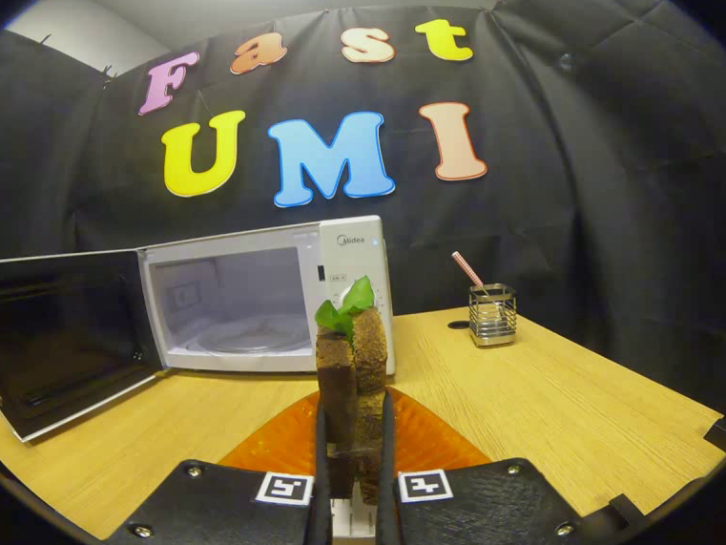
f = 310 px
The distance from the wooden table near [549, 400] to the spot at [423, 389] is 16.1 cm.
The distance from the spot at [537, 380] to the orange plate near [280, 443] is 37.5 cm.
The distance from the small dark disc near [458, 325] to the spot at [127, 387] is 65.1 cm.
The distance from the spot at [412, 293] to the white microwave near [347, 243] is 48.1 cm.
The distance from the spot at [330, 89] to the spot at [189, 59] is 66.7 cm.
